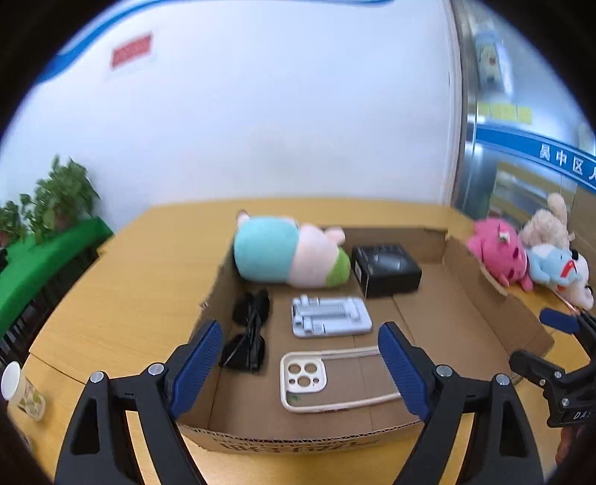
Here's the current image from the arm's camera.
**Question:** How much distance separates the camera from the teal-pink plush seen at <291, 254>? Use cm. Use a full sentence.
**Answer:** The range from the camera to the teal-pink plush seen at <291, 254> is 33.6 cm.

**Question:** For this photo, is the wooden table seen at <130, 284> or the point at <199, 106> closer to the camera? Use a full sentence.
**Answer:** In this photo, of the wooden table seen at <130, 284> and the point at <199, 106>, the one closer to the camera is the wooden table seen at <130, 284>.

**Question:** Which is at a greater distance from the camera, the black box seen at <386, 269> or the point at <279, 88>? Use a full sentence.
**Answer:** Comparing the black box seen at <386, 269> with the point at <279, 88>, the object at greater depth is the point at <279, 88>.

